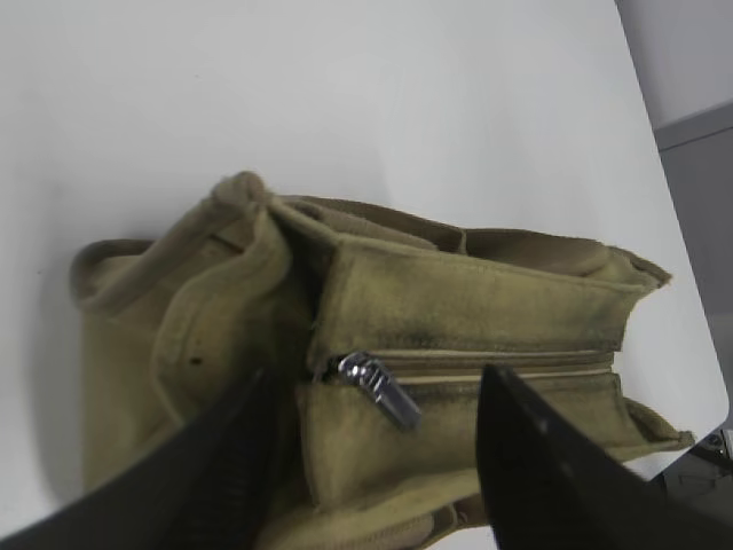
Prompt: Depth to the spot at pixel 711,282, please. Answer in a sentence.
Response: The spot at pixel 711,282 is at a depth of 37.3 inches.

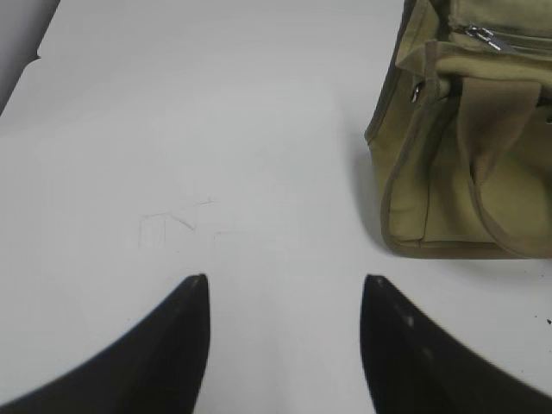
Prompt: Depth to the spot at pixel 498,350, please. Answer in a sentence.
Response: The spot at pixel 498,350 is at a depth of 13.5 inches.

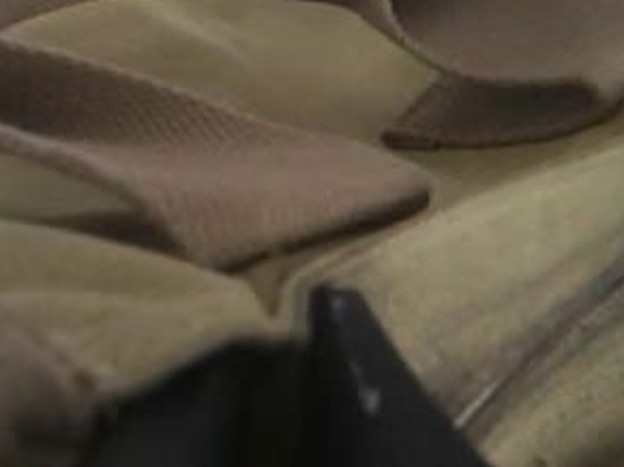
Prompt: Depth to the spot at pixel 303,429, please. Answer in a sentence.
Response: The spot at pixel 303,429 is at a depth of 4.3 inches.

